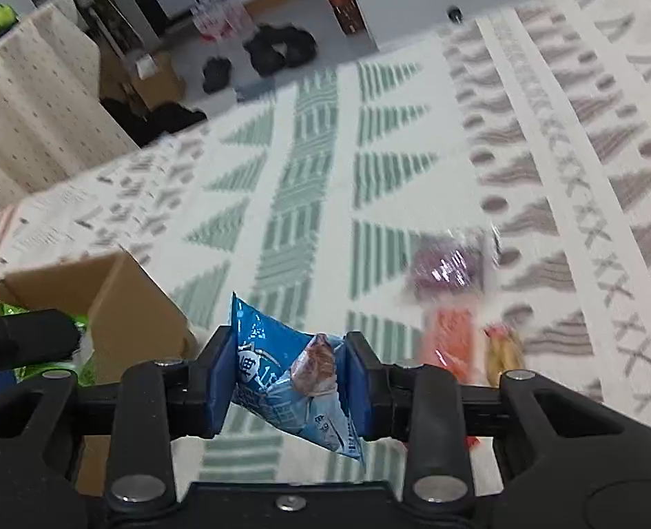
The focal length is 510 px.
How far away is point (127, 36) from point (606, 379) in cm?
342.3

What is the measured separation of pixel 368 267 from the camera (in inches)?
13.68

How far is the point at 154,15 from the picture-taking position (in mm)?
3010

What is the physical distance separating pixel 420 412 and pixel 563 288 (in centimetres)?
22.5

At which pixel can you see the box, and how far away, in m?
(132, 301), 0.302 m

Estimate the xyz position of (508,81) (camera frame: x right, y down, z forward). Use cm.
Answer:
(16.4, -15.7, 41.3)

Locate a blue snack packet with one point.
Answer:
[291,375]

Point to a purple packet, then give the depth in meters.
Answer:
(449,262), 0.307 meters

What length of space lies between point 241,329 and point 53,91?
95.8cm

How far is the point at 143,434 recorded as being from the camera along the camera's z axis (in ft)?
0.228

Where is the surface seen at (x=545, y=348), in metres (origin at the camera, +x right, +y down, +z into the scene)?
(0.116, 0.046, 0.252)

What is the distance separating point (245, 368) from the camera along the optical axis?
0.129m

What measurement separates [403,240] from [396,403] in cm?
26.4

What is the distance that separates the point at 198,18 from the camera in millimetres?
2355

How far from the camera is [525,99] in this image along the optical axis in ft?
1.268

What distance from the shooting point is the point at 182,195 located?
1.769ft

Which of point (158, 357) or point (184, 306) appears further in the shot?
point (184, 306)

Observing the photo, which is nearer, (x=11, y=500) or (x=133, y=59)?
(x=11, y=500)

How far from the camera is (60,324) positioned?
15.6 centimetres

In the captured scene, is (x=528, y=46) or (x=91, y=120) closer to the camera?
(x=528, y=46)

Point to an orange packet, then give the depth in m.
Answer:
[449, 335], 0.269 m

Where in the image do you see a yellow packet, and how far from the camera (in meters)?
(503, 355), 0.242 meters
